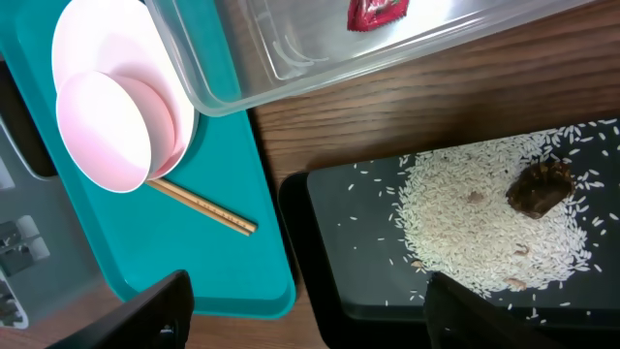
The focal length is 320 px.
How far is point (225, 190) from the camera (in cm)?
33.3
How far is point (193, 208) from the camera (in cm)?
35.0
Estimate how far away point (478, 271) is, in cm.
26.0
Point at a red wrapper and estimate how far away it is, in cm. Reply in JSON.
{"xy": [373, 14], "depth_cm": 21.7}
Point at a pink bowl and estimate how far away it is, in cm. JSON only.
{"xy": [114, 121], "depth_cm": 34.5}
